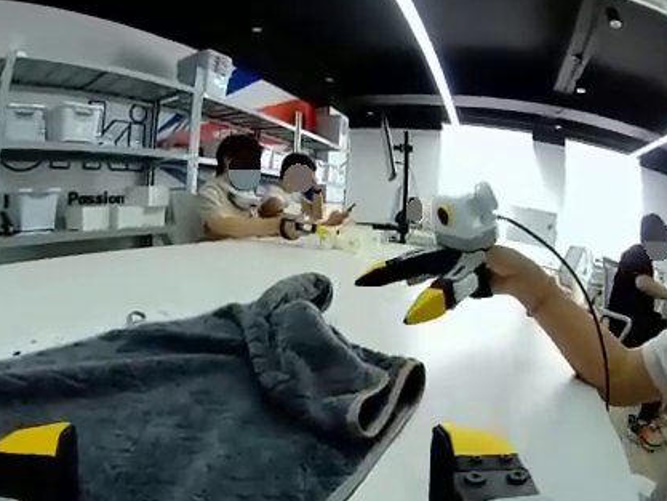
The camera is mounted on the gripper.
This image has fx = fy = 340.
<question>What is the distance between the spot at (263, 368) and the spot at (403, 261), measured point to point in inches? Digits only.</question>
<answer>9.4</answer>
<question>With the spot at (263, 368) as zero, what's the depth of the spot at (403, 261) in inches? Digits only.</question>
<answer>6.3</answer>
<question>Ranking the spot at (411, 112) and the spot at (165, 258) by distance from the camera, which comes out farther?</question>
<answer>spot at (411, 112)</answer>
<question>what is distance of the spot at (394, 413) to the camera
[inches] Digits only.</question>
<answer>10.5</answer>
